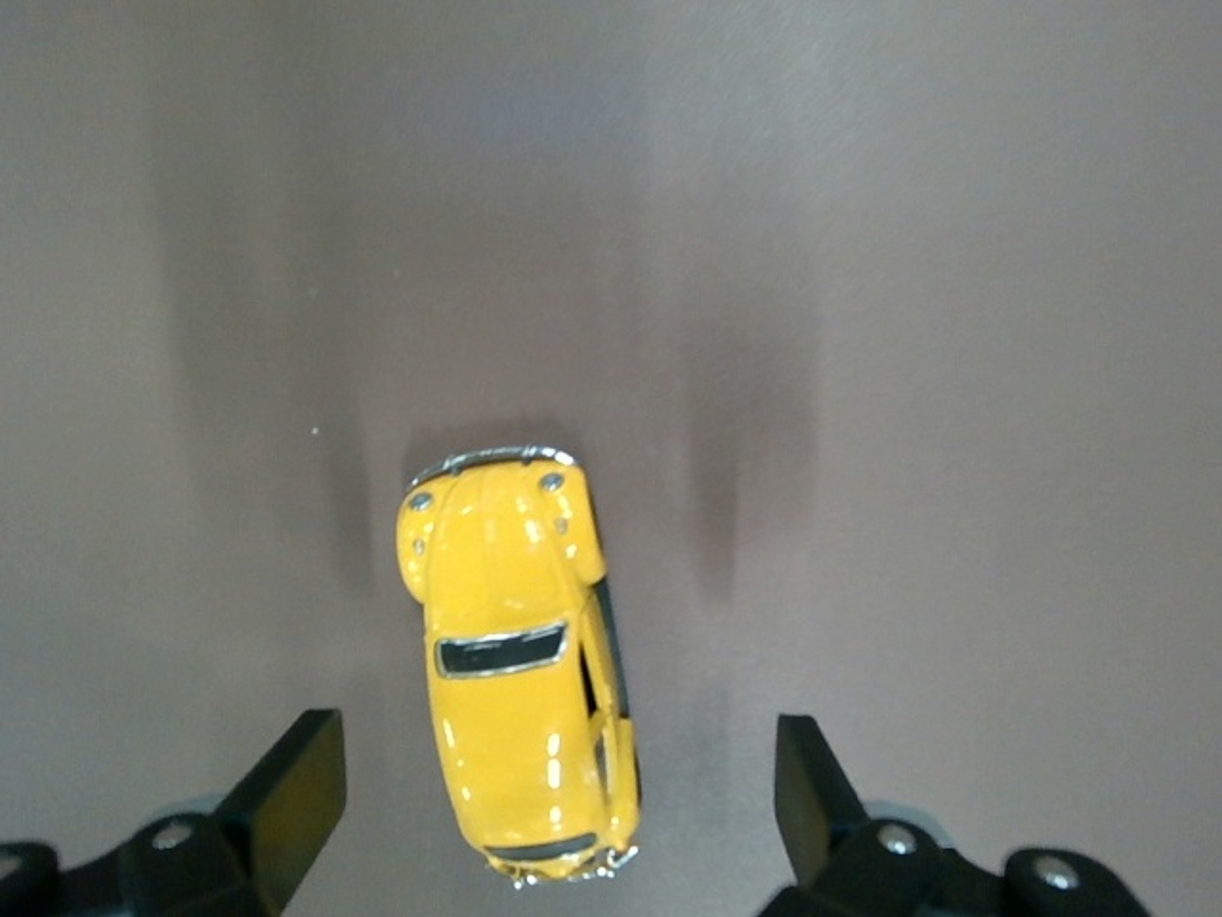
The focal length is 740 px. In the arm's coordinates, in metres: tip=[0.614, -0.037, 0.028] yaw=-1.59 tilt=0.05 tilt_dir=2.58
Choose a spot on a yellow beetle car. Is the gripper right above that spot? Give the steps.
Yellow beetle car: at (503, 564)
Where the gripper would land: (567, 730)
Error right in the image ~ -0.014 m
Error up in the image ~ 0.037 m
Image right, in the arm's axes = (cos(yaw), sin(yaw)) = (cos(-1.59), sin(-1.59)) = (-0.019, -1.000)
Image up, in the arm's axes = (-sin(yaw), cos(yaw)) = (1.000, -0.019)
Move = error right * image right + error up * image up = -0.014 * (-0.019, -1.000) + 0.037 * (1.000, -0.019) = (0.037, 0.013) m
Target = tip + move = (0.614, -0.037) + (0.037, 0.013) = (0.651, -0.024) m
Length of the move = sqrt(0.037**2 + 0.013**2) = 0.039 m
Lined up (within 0.02 m)? 0.039 >= 0.02, so no
